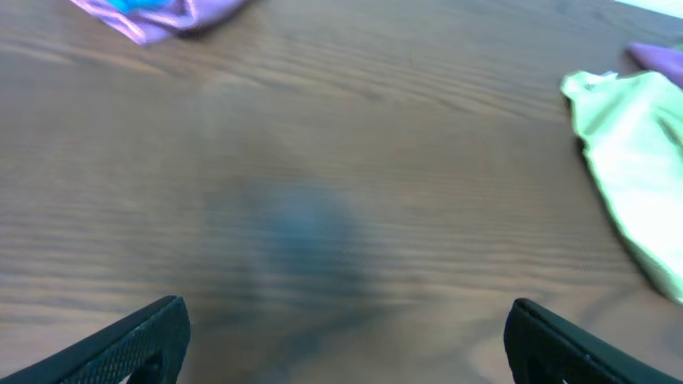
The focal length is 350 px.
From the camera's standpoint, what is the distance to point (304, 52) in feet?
1.04

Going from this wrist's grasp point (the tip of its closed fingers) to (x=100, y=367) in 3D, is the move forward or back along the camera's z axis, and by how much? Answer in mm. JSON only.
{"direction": "back", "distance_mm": 32}

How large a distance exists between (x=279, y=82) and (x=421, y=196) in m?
0.15

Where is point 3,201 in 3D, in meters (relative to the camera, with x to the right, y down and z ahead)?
(-0.182, 0.005, 0.184)

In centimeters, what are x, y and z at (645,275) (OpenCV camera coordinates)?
(25.7, 7.1, 29.3)

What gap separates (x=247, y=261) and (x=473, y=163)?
208 mm

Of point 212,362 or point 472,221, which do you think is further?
point 472,221

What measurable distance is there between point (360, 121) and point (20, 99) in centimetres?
22.9

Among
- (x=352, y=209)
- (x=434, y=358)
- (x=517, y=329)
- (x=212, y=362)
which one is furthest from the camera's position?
(x=352, y=209)

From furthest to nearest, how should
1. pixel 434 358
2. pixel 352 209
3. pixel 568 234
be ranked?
1. pixel 568 234
2. pixel 352 209
3. pixel 434 358

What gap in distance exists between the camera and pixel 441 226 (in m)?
0.26

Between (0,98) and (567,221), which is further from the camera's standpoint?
(567,221)

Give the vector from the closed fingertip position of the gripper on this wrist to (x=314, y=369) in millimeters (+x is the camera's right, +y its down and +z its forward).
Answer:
(-15, 61, 89)

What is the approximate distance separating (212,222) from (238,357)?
0.258ft

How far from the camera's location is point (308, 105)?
0.28 m

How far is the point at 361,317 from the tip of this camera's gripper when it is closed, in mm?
119

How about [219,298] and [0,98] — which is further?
[0,98]

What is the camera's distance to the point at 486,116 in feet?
1.13

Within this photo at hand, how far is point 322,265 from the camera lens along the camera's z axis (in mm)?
216

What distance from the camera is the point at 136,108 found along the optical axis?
9.29 inches

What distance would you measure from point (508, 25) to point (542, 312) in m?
0.49

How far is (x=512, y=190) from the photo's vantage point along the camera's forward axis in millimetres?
300

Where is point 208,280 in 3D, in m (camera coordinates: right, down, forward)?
(-0.075, 0.049, 0.193)

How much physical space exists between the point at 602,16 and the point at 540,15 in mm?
161

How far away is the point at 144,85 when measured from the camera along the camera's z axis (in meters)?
0.25

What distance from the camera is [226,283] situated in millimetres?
195

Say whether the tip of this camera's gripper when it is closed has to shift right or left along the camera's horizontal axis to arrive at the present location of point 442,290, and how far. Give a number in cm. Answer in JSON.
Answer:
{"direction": "right", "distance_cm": 6.7}
